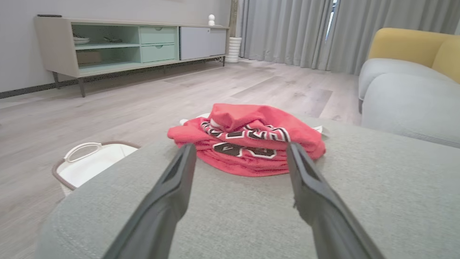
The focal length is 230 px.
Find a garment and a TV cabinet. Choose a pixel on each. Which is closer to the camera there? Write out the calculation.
Garment: pixel (247, 143), depth ≈ 29.4 cm
TV cabinet: pixel (126, 45), depth ≈ 182.5 cm
Compare the depths: 29.4 < 182.5
Answer: garment
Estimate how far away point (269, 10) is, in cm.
371.9
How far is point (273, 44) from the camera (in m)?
3.853
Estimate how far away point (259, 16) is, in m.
3.812
